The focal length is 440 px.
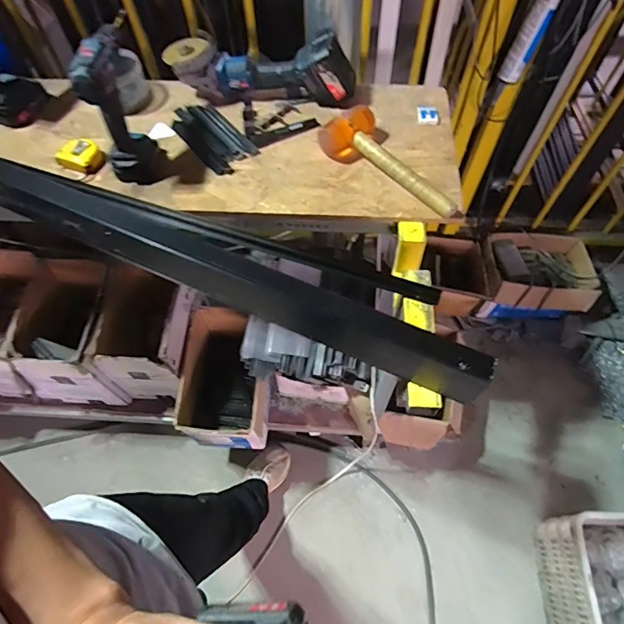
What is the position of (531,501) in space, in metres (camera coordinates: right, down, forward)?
(0.685, 0.592, 1.360)

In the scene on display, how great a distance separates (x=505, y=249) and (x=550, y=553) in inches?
38.23

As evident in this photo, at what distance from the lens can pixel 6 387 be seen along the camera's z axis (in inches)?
52.05

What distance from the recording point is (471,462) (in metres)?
1.448

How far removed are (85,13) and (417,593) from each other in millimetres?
1795

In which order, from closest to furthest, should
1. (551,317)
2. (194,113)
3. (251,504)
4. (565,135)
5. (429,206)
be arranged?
(429,206) → (194,113) → (251,504) → (551,317) → (565,135)

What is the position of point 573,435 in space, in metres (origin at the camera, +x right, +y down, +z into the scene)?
(0.909, 0.430, 1.511)

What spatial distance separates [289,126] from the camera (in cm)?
86.0

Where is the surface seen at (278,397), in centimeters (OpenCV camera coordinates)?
(-10.6, 27.2, 138.0)

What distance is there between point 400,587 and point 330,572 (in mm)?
209

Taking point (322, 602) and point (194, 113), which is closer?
point (194, 113)

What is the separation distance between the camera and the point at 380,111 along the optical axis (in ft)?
2.899

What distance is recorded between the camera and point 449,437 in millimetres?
1440

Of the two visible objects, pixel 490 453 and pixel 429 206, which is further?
pixel 490 453

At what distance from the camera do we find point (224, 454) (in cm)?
145.2

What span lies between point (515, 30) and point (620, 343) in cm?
115.7

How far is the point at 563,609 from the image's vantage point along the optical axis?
1157 millimetres

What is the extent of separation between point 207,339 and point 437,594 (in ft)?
3.404

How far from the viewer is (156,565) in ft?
1.367

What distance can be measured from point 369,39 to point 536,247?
100.6 centimetres

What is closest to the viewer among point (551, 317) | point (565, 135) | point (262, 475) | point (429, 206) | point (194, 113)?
point (429, 206)

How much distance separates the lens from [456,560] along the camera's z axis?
1351 mm
